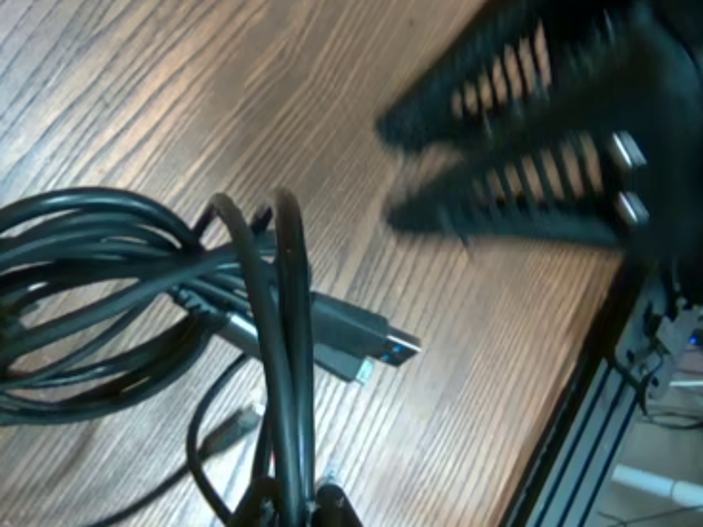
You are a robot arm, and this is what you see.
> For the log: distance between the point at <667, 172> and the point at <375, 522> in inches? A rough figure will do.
11
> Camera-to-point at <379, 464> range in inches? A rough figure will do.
14
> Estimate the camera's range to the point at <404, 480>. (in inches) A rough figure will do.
15
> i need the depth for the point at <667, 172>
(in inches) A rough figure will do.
6
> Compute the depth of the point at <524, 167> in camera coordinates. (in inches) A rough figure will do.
7
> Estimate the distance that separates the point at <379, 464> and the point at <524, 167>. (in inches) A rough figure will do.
10
